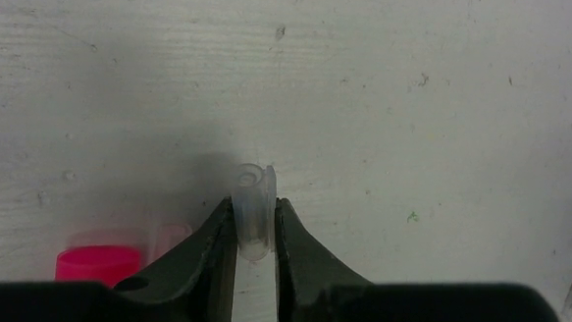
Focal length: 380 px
Say whether the pink cap at <107, 263> is left of the gripper. Yes or no? yes
Depth reading at the pink cap at <107, 263>? Reply in plain English. From where the picture was taken, the pink cap at <107, 263> is about 5.0 inches away.
